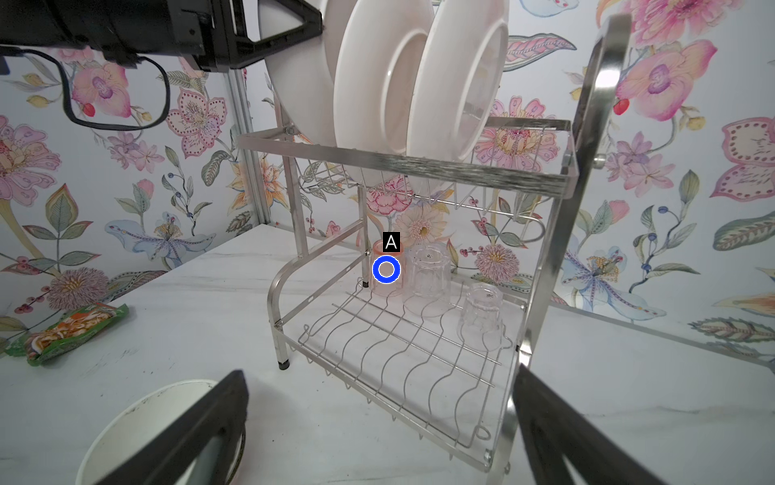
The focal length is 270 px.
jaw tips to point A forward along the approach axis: 13.1 inches
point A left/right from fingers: right: 0.8 inches
